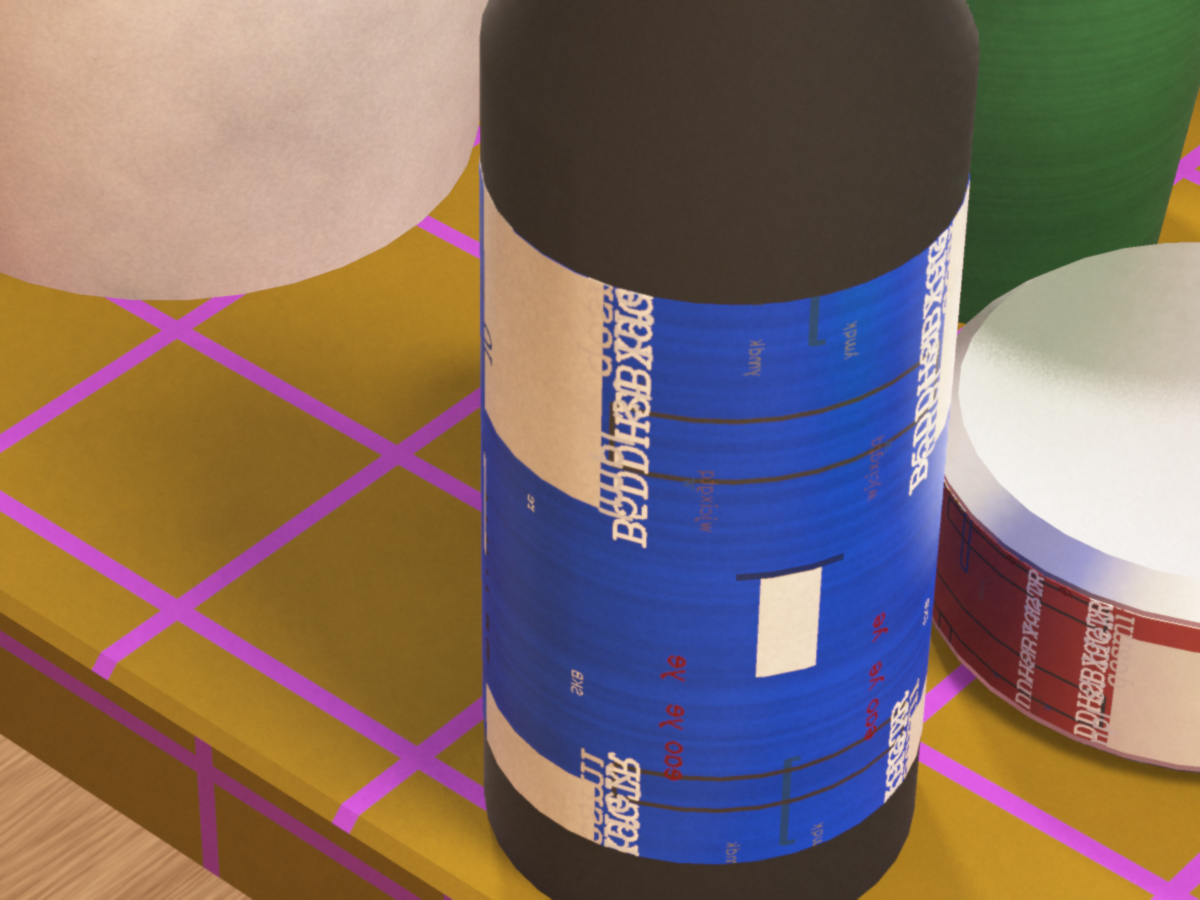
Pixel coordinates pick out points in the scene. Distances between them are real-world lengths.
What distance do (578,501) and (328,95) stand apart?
0.144 meters

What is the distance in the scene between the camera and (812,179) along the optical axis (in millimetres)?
463

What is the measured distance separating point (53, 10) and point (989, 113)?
0.459 feet

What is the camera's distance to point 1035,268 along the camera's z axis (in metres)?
0.635

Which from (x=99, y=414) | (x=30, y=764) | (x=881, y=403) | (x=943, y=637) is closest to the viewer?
(x=881, y=403)

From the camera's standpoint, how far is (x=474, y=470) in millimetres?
615

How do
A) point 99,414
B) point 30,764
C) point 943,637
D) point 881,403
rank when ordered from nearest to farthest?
point 881,403 < point 943,637 < point 99,414 < point 30,764

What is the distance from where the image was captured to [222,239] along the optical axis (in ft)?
2.092

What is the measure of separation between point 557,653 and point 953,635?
0.268ft

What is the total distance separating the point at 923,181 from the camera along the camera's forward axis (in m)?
0.474

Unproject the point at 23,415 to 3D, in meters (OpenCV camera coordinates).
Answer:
(-0.088, -0.005, 0.623)

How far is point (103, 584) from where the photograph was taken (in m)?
0.593

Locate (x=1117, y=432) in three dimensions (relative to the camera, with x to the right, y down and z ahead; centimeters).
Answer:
(7.2, -0.2, 56.8)

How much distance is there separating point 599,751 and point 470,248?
15.5 centimetres

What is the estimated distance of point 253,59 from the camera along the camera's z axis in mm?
611

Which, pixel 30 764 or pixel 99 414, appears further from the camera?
pixel 30 764

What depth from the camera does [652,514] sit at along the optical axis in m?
0.494

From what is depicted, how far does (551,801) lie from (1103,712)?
0.262 feet

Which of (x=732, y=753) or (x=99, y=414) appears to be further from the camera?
(x=99, y=414)

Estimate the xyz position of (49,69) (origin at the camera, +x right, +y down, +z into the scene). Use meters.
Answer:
(-0.082, -0.057, 0.611)

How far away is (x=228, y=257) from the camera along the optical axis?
25.24 inches

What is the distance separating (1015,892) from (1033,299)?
92mm

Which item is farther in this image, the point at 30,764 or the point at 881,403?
the point at 30,764
